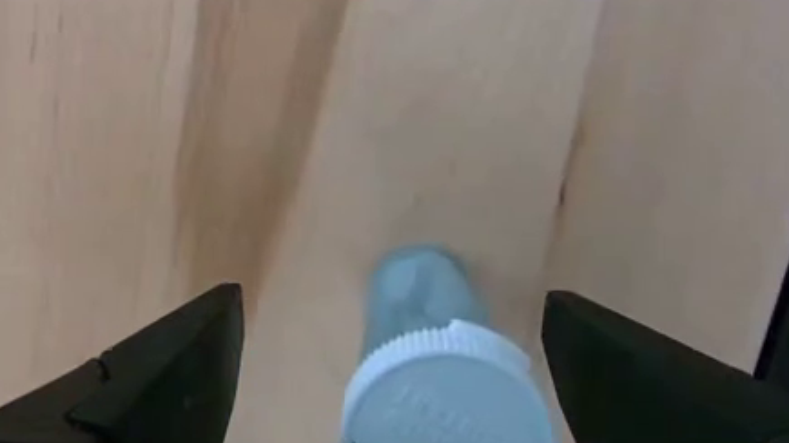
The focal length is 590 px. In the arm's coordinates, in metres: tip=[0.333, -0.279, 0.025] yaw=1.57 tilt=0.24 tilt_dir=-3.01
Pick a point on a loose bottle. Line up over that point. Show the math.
Loose bottle: at (441, 403)
Where the gripper would land: (403, 319)
Gap right in the image ≈ 0.004 m
Gap up in the image ≈ -0.002 m
Image right, in the arm's axes = (cos(yaw), sin(yaw)) = (cos(1.57), sin(1.57)) = (0.001, 1.000)
Image up, in the arm's axes = (-sin(yaw), cos(yaw)) = (-1.000, 0.001)
Move = gap right · image right + gap up · image up = 0.004 · (0.001, 1.000) + (-0.002) · (-1.000, 0.001) = (0.002, 0.004) m
Goal = tip + move = (0.333, -0.279) + (0.002, 0.004) = (0.335, -0.275) m
Distance to move = √(0.002² + 0.004²) = 0.004 m
Already lined up (within 0.02 m)? 0.004 < 0.02, so yes
